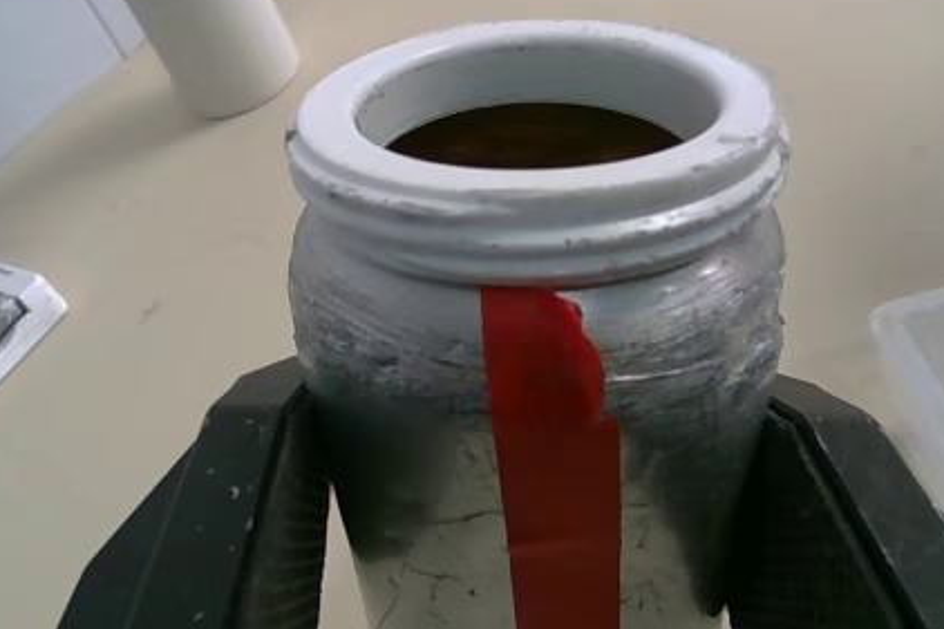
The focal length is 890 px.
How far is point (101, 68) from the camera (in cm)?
60.9
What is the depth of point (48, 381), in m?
0.396
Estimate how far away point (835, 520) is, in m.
0.066
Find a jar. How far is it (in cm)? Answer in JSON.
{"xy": [537, 348], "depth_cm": 6.4}
